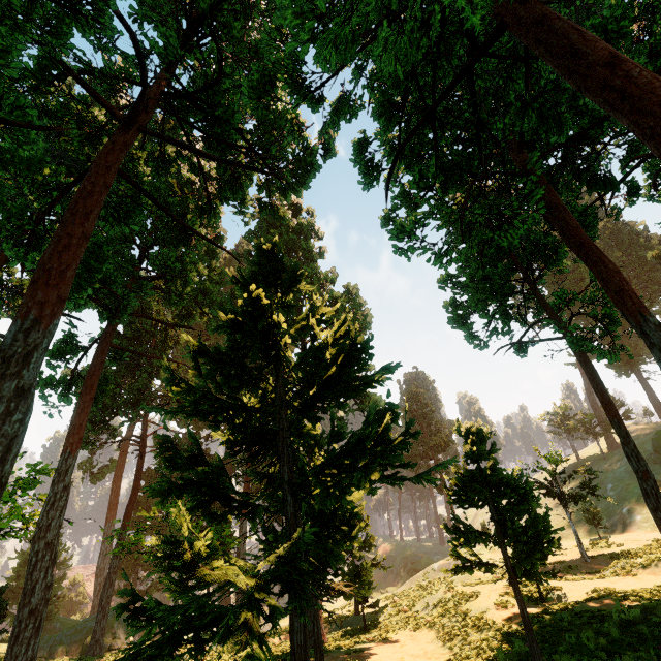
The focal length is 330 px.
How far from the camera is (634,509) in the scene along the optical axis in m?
33.8

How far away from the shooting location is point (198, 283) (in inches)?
833

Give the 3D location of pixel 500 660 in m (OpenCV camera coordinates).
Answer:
(4.76, 9.24, 9.26)

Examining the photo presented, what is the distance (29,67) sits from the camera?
40.6 ft

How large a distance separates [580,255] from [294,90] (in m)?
9.49

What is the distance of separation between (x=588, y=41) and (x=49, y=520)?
69.3ft

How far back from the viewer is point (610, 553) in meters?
23.2

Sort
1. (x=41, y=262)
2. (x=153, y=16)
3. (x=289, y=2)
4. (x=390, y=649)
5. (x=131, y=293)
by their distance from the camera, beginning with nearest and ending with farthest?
(x=289, y=2)
(x=41, y=262)
(x=153, y=16)
(x=390, y=649)
(x=131, y=293)

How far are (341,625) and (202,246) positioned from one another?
2978 cm

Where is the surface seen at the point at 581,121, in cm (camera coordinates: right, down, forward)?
(992, -825, 1303)

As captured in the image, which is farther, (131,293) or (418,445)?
(418,445)

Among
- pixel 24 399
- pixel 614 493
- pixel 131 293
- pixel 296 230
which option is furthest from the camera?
pixel 614 493

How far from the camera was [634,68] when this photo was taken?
3641 millimetres

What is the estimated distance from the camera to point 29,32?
8.91 m

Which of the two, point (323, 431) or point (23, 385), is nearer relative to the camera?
point (23, 385)

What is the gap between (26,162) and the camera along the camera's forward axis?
9.42m

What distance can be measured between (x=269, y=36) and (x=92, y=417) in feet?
98.5

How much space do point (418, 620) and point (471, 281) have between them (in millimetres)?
16869

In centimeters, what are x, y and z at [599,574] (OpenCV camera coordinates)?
(1505, 1366, 1848)

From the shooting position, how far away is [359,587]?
513 inches

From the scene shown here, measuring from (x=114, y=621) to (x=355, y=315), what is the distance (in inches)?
1457

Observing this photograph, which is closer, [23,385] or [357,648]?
[23,385]

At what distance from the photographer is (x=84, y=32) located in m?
8.95
